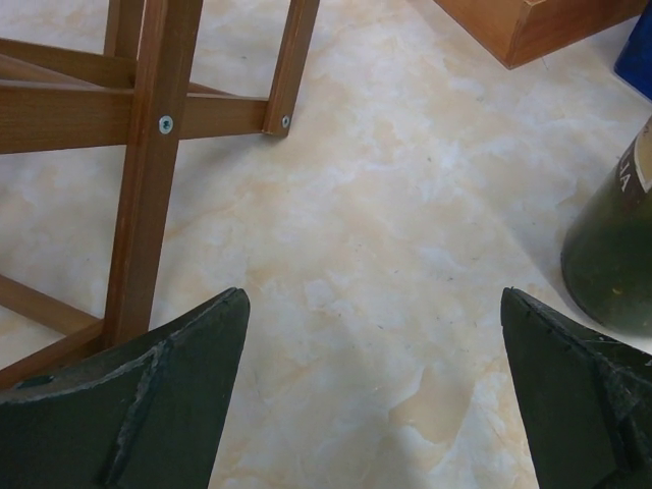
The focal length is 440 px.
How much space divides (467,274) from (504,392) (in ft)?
0.202

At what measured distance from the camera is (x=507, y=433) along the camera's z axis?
0.187 m

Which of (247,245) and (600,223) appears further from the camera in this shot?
(247,245)

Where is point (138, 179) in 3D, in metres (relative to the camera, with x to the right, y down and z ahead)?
(-0.073, -0.025, 0.181)

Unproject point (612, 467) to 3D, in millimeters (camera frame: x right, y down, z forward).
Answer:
(53, 41, 75)

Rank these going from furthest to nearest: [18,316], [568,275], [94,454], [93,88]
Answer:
[18,316], [568,275], [93,88], [94,454]

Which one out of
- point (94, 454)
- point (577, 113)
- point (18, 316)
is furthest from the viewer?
point (577, 113)

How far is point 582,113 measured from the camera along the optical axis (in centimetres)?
27.2

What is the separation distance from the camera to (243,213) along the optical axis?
0.851ft

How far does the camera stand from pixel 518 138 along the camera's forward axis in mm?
267

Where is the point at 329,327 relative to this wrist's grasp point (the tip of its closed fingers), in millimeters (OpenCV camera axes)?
(-14, 22, 72)

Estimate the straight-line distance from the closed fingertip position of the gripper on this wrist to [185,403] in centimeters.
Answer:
6.7

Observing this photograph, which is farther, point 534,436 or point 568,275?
point 568,275

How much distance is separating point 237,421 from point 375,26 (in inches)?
11.37

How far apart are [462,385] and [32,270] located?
0.235m

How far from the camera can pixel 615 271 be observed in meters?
0.171

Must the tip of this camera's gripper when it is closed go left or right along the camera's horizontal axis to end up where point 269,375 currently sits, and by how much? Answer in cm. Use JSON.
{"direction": "left", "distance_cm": 4.2}

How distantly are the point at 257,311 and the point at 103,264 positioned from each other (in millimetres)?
92

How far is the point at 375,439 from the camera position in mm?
193

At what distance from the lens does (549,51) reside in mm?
300

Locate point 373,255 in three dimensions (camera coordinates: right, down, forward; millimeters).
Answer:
(26, 6, 238)

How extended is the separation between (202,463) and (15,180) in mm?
253

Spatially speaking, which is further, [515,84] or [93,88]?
[515,84]

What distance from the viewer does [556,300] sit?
21.3 centimetres

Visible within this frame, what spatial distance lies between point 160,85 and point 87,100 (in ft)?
0.087

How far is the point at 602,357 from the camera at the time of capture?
0.272 feet

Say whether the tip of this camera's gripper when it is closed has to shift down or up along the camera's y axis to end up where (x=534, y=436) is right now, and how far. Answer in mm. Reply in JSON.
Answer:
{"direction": "down", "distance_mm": 33}
